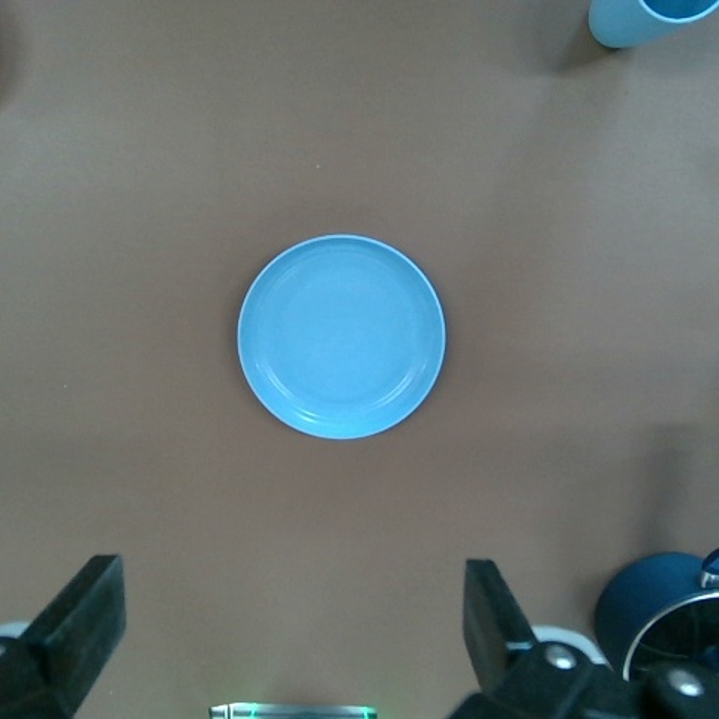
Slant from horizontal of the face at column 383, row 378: 3°
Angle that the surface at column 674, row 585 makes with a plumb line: 5°
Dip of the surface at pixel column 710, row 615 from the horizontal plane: 7°
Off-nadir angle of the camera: 12°
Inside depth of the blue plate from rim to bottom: 0.011 metres
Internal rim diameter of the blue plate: 0.186 metres
